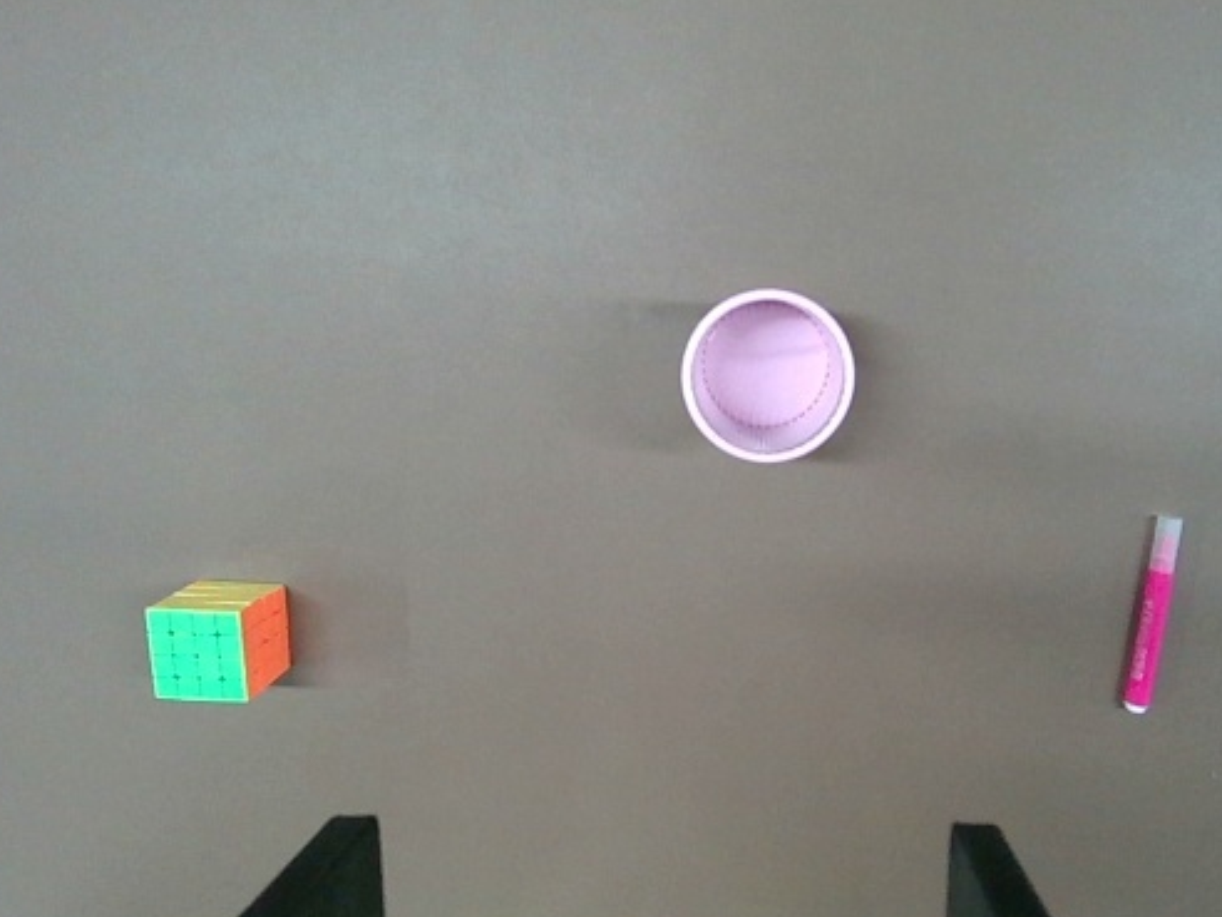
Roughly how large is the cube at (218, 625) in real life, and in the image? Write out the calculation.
Physical span ≈ 7.6 cm
Opposite edges: (218, 582), (218, 702)
Span in the image = 702 - 582 = 120 px
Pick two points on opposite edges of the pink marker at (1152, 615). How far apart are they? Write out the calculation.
Physical span ≈ 12.9 cm
Opposite edges: (1136, 712), (1170, 519)
Span in the image = √((1170 - 1136)² + (712 - 519)²) = 196 px
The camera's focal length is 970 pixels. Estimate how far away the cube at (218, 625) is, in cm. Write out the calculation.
Depth = focal length × physical span / span in the image = 970 × 7.6 / 120 = 61.4 cm
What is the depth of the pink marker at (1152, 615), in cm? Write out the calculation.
Depth = focal length × physical span / span in the image = 970 × 12.9 / 196 = 63.8 cm
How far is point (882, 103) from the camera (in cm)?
55.9
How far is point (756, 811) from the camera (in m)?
0.659
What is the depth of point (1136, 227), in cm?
57.1
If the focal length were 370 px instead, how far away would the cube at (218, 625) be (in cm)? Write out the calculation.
Depth = focal length × physical span / span in the image = 370 × 7.6 / 120 = 23.4 cm
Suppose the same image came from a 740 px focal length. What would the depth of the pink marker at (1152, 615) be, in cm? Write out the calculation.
Depth = focal length × physical span / span in the image = 740 × 12.9 / 196 = 48.7 cm
